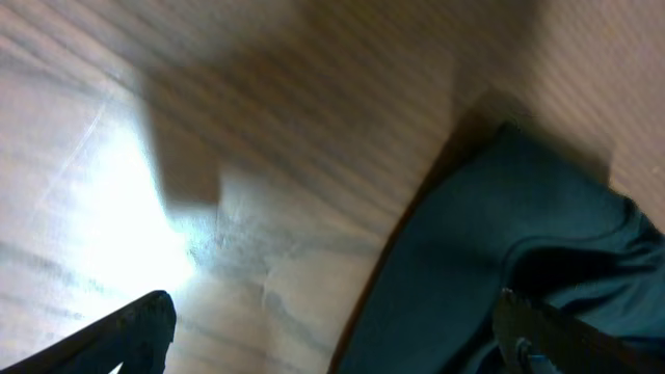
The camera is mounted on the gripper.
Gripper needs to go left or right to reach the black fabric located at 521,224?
Measured against the claw, the black fabric located at 521,224 lies right.
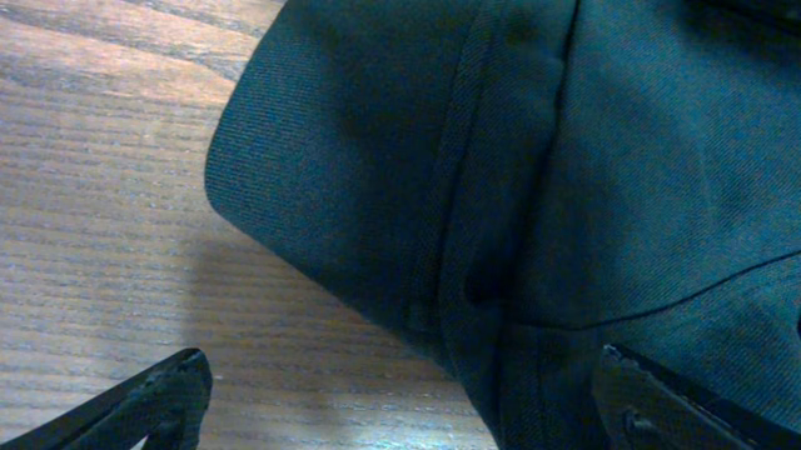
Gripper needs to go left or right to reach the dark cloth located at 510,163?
Measured against the claw, the dark cloth located at 510,163 lies right.
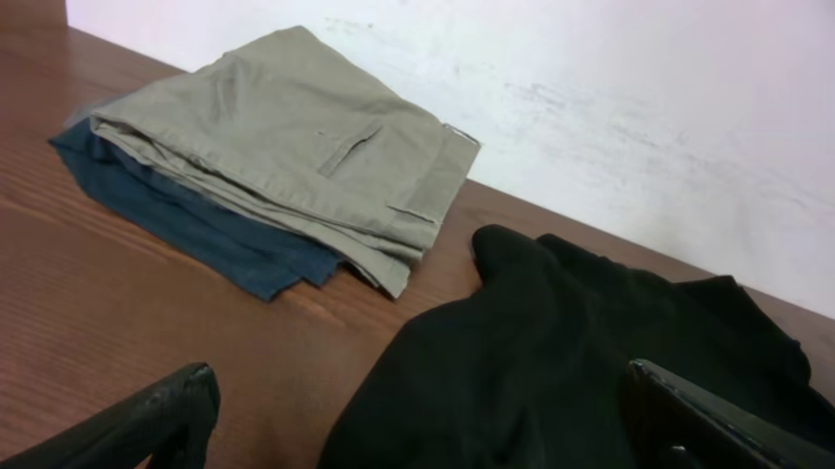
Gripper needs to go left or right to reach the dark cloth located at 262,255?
Measured against the claw, the dark cloth located at 262,255 lies left.
